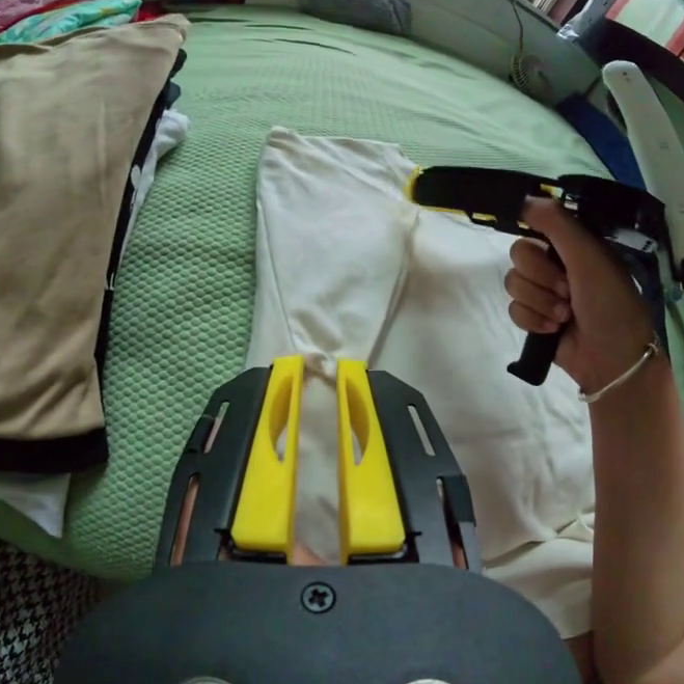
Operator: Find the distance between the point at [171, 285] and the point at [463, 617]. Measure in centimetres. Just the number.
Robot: 23.8
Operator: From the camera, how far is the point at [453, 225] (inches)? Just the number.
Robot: 11.3
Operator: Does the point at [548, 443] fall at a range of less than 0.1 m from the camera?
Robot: no
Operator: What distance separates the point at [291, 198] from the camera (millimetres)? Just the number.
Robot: 234
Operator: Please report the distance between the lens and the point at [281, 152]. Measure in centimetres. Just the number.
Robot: 23.7
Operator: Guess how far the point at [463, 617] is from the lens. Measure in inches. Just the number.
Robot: 1.5
